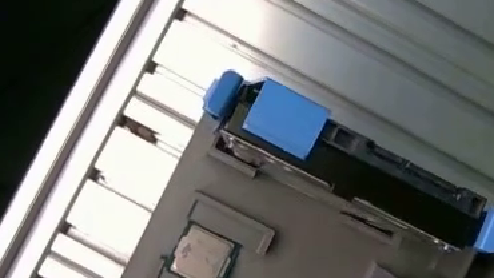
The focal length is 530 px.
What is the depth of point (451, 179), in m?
0.352
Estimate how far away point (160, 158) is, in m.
0.347
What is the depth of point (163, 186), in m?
0.347
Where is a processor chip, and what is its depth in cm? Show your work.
Position in the image: (203, 254)
Edge pixels: (178, 245), (227, 269)
Span in pixels = √((227 − 178)² + (269 − 245)²) = 55 px
Actual span ≈ 3.4 cm
Distance = focal length × actual span / span in pixels = 530 × 3.4 / 55 = 32.8 cm
